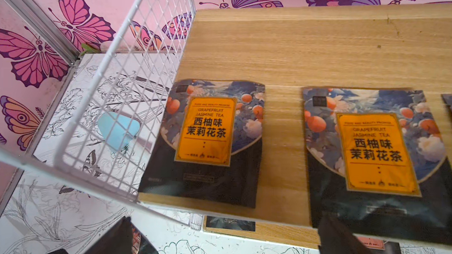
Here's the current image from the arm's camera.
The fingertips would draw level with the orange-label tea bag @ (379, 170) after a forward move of 0.038 m.
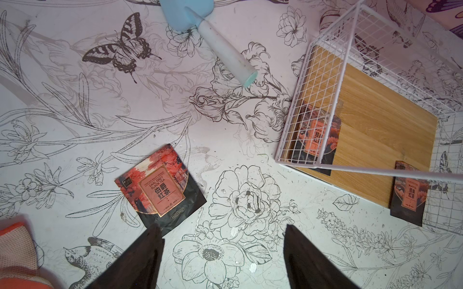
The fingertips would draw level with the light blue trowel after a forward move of 0.215 m.
